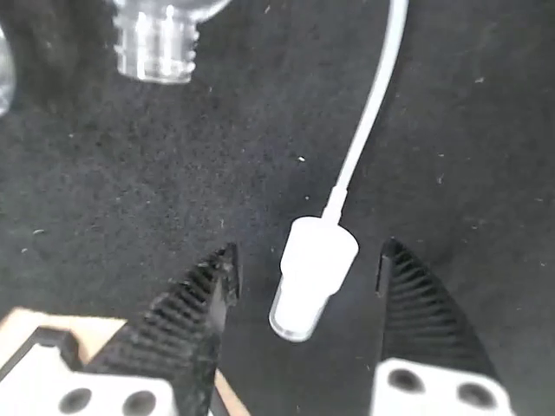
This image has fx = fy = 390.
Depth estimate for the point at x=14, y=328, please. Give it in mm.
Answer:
159
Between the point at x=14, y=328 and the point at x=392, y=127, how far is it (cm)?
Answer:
16.5
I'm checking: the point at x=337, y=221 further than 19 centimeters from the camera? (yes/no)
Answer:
no
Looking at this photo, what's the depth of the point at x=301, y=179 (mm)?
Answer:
134
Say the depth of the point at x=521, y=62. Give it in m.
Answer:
0.120
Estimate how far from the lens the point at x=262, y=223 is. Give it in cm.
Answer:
14.1
